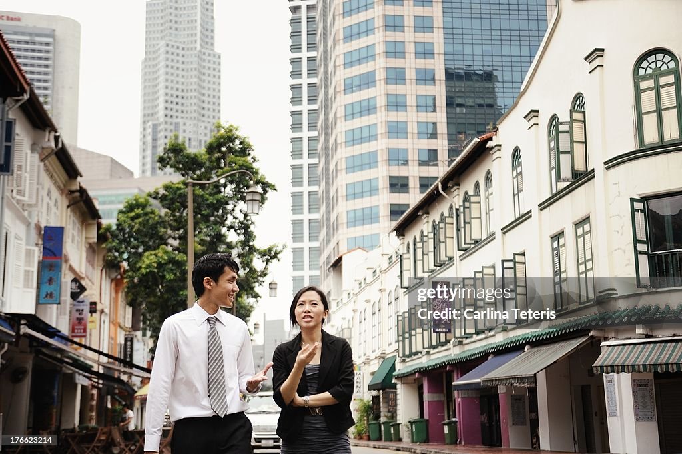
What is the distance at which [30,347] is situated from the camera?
2491 cm

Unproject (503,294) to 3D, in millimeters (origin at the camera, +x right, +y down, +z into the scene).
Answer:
(4820, 1991, 27344)

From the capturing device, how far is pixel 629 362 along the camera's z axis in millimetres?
17953

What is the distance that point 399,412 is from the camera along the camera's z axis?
4172 centimetres

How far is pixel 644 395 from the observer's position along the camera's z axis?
19062mm

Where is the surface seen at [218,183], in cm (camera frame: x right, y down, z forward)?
(-478, -171, 3591)

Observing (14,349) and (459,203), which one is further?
(459,203)

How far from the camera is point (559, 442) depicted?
23.8 meters

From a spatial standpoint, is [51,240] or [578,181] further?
[51,240]

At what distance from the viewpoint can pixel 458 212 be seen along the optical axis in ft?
109

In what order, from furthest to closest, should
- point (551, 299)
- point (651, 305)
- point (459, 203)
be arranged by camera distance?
point (459, 203)
point (551, 299)
point (651, 305)

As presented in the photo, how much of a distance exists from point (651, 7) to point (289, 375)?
17615 millimetres

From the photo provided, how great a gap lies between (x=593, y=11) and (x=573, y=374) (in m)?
9.06

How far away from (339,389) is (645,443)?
15083mm

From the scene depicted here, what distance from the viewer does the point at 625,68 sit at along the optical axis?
20.6 m

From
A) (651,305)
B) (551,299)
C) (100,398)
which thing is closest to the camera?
(651,305)

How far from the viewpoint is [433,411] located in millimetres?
36688

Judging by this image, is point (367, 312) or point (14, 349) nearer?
point (14, 349)

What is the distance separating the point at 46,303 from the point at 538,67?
15406mm

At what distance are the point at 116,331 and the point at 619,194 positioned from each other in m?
35.8

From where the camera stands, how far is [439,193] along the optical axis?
35312 mm

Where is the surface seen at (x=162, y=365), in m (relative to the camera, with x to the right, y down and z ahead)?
(-1.01, 0.78, 5.23)

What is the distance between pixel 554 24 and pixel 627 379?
9770 millimetres
